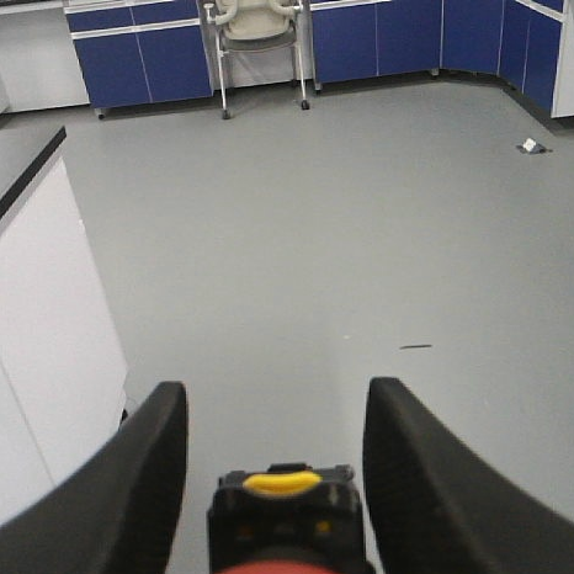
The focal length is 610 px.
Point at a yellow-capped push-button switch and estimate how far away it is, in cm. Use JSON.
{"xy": [295, 483], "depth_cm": 11.1}
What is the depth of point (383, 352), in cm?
171.2
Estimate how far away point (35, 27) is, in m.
3.893
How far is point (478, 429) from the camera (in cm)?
144.0
